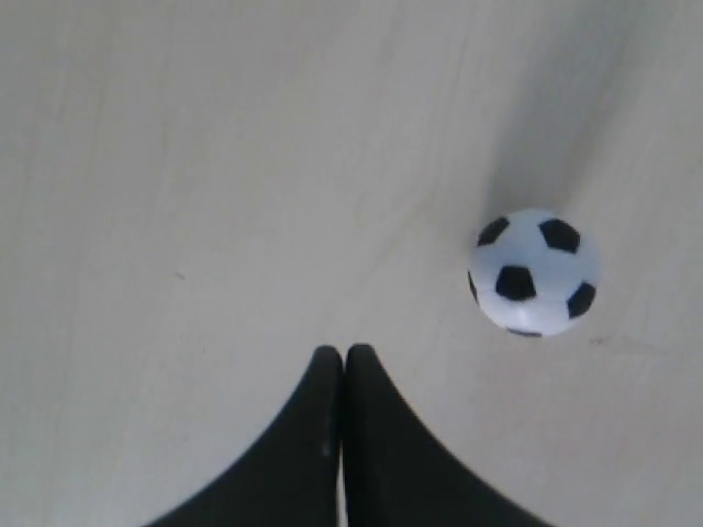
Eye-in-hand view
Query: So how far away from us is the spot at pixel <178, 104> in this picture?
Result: ~0.146 m
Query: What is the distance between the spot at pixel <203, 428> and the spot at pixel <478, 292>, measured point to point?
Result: ~0.099 m
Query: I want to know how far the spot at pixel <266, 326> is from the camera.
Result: ~0.171 m
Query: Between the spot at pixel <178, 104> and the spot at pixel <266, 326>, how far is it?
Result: ~0.071 m
